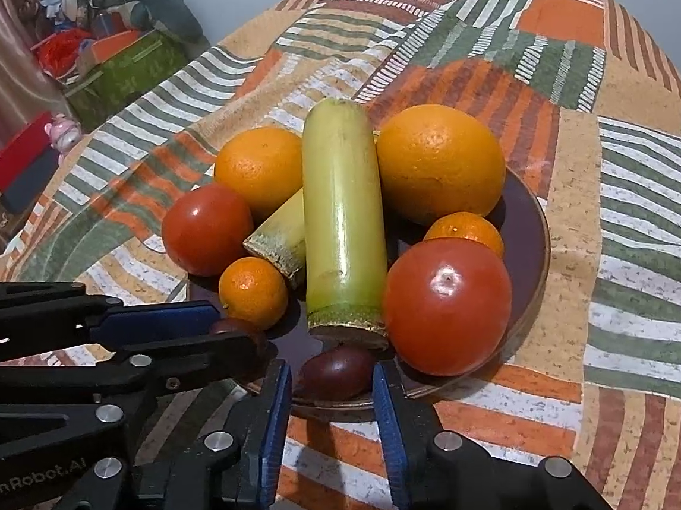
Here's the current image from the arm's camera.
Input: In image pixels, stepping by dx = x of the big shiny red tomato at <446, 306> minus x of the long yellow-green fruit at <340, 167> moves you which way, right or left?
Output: Right.
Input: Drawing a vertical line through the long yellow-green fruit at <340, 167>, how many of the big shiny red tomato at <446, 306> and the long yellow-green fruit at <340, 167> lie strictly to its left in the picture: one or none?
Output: None.
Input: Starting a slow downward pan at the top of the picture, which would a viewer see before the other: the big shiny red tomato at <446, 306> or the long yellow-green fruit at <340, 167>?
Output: The long yellow-green fruit.
